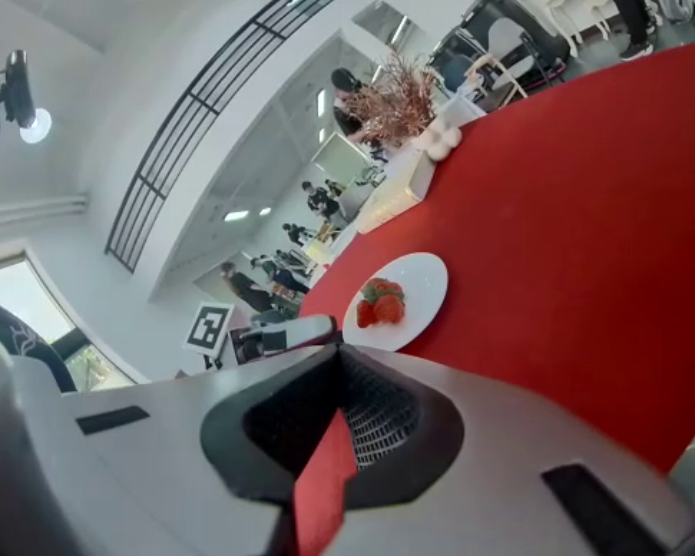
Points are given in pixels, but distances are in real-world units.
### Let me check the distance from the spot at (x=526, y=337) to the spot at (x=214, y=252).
Close to 5.84 m.

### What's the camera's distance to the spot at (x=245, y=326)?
It's about 0.25 m away.

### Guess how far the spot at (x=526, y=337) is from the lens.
Estimated at 0.12 m.

